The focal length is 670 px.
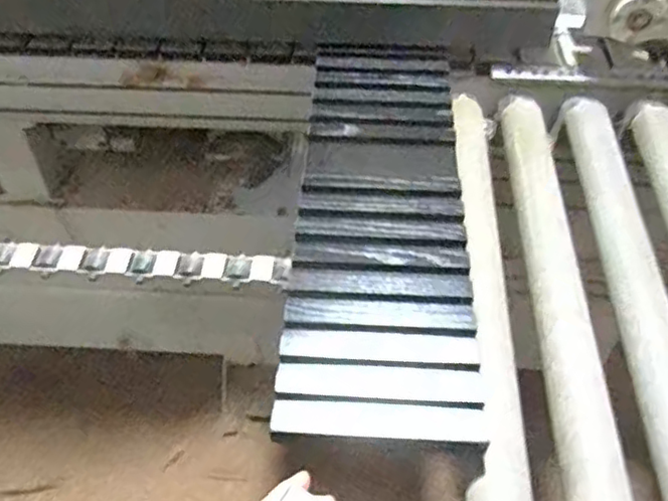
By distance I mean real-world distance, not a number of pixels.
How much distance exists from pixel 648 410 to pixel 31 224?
3.395 feet

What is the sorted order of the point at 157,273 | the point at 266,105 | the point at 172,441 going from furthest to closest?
the point at 172,441 > the point at 266,105 > the point at 157,273

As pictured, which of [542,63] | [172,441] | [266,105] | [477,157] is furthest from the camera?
[172,441]

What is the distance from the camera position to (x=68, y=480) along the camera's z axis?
1.468 m

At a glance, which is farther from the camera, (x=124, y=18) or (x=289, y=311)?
(x=124, y=18)

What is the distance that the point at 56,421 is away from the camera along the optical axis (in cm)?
153.8

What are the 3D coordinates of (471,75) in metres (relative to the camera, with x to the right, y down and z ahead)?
(0.195, -0.247, 0.948)

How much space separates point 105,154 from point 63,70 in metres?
0.252

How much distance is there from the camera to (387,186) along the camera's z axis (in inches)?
28.85

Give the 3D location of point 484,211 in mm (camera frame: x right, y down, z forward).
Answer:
(168, -43, 747)

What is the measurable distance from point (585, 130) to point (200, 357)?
1.034m

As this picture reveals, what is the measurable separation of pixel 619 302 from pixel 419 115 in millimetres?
322

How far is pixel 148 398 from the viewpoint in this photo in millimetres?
1548

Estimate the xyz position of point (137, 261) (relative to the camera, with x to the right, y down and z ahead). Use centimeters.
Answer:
(-20.4, 1.1, 69.3)

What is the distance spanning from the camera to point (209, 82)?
3.333 ft

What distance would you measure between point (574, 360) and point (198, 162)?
2.792 feet

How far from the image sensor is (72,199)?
1.240 meters

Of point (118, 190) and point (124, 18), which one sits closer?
point (124, 18)

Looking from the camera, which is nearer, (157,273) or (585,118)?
(157,273)

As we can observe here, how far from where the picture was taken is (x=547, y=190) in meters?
0.748

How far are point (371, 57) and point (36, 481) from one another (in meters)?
1.187

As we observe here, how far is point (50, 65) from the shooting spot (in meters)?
1.009

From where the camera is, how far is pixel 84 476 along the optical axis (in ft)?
4.812
